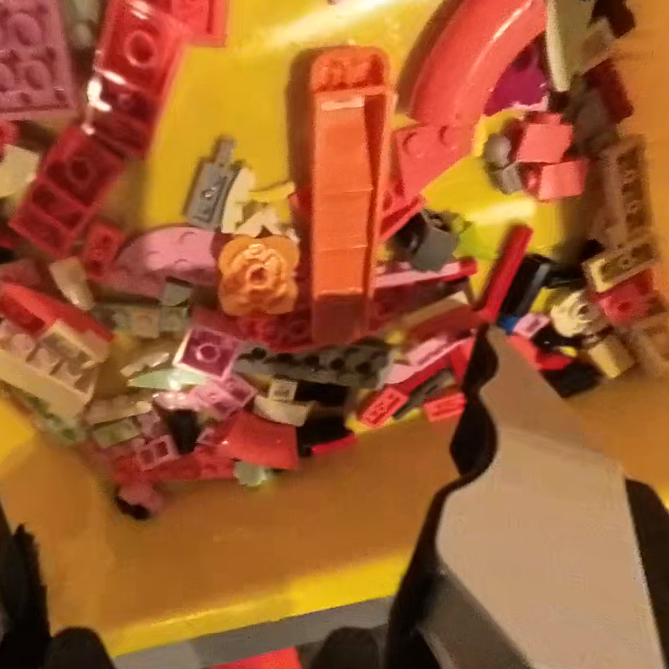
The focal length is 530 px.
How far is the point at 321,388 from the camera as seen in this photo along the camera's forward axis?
16.9 cm

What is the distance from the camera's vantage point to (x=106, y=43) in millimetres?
102

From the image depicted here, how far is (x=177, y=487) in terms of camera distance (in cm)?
18.9

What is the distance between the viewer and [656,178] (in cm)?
13.9

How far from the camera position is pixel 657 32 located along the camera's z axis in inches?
4.77

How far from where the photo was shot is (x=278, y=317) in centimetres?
15.0
